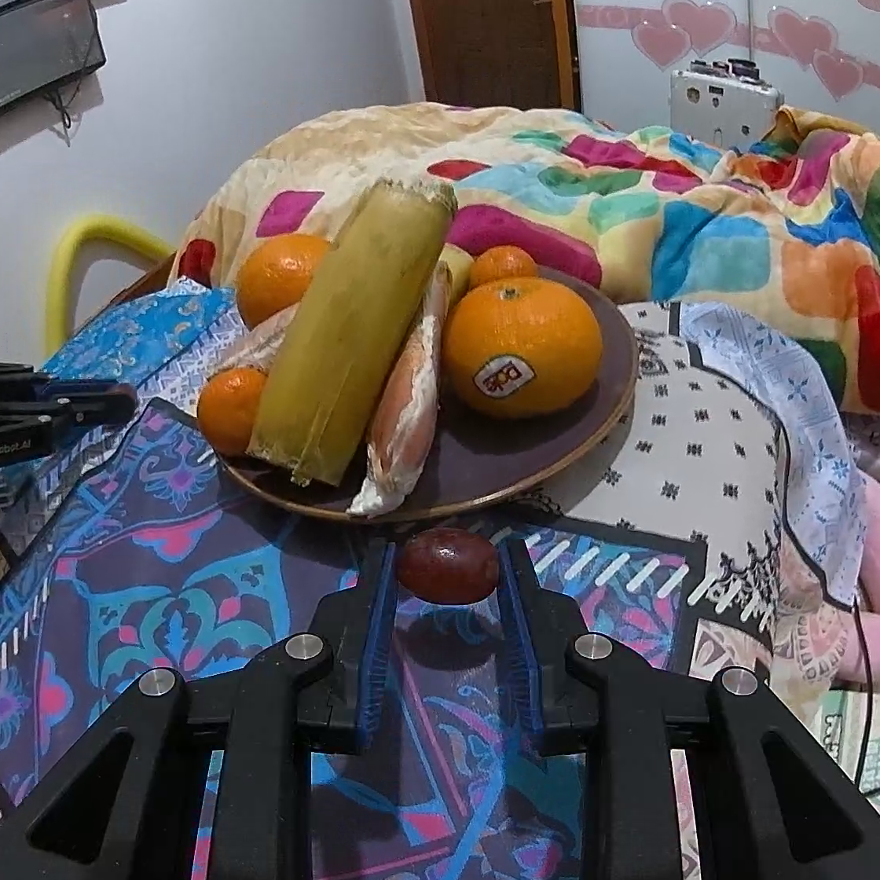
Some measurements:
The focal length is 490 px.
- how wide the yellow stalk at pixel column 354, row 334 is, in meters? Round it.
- 0.04 meters
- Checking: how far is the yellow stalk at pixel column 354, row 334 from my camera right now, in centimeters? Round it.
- 15 centimeters
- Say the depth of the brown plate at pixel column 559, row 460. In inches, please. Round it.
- 6 inches
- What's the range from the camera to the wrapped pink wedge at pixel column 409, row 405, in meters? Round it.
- 0.14 meters
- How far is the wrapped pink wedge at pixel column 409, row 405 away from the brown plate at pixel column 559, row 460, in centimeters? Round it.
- 5 centimeters
